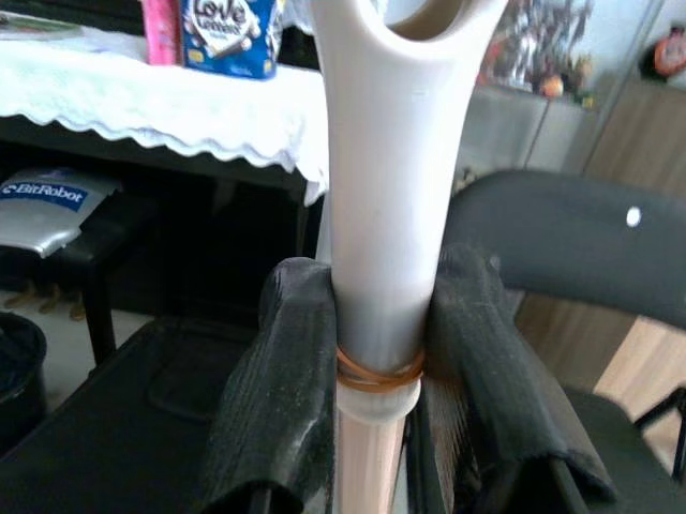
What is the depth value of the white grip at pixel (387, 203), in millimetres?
69 mm

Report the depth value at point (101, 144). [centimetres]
70.2 cm

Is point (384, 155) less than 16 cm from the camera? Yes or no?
yes

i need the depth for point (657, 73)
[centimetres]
110.8 cm

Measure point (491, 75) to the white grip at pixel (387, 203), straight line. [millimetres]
1019 mm

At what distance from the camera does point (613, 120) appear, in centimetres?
110.5 cm

